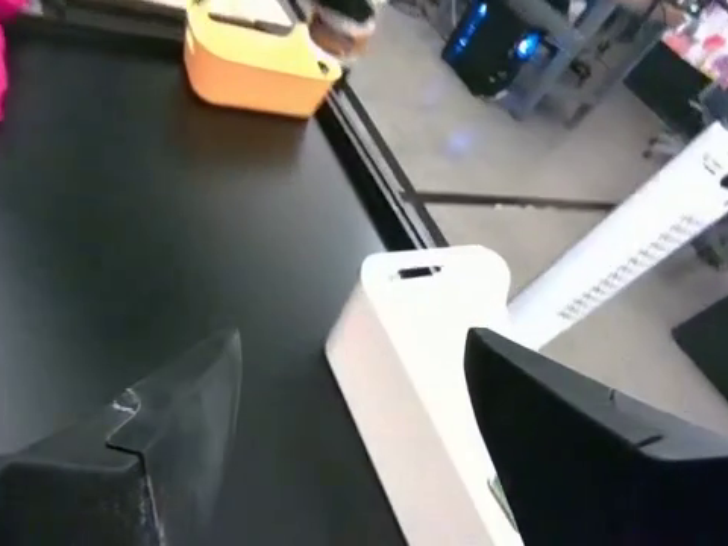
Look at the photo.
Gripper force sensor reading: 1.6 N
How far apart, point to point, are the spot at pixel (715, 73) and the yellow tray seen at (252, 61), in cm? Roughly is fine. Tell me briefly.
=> From the spot at pixel (715, 73) to the yellow tray seen at (252, 61) it is 441 centimetres.
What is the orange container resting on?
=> A black surface
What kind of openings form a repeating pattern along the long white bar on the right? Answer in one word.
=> Slots
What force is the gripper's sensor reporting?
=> The gripper's force sensor is reporting 1.6 N.
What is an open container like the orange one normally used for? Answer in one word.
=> Storage
